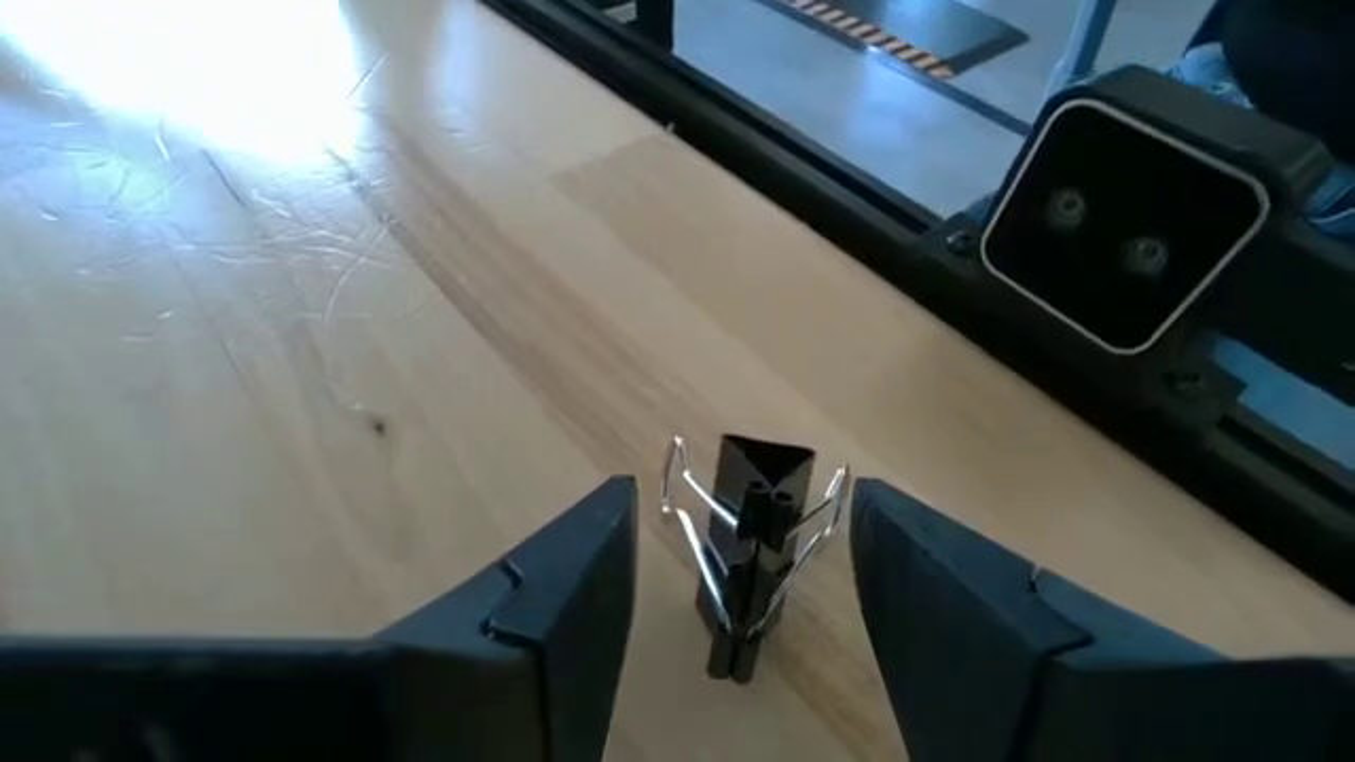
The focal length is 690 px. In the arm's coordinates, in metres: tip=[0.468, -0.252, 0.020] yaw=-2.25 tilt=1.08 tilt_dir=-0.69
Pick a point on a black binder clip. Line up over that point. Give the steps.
Black binder clip: pixel (750, 551)
Where the gripper would land: (746, 508)
Gap right in the image ≈ 0.000 m
Gap up in the image ≈ -0.009 m
Image right, in the arm's axes = (cos(yaw), sin(yaw)) = (cos(-2.25), sin(-2.25)) = (-0.628, -0.778)
Image up, in the arm's axes = (-sin(yaw), cos(yaw)) = (0.778, -0.628)
Move = gap right · image right + gap up · image up = 0.000 · (-0.628, -0.778) + (-0.009) · (0.778, -0.628) = (-0.007, 0.006) m
New position = tip + move = (0.468, -0.252) + (-0.007, 0.006) = (0.461, -0.246) m
Length of the move = √((-0.007)² + 0.006²) = 0.009 m
Already lined up (within 0.02 m)? 0.009 < 0.02, so yes
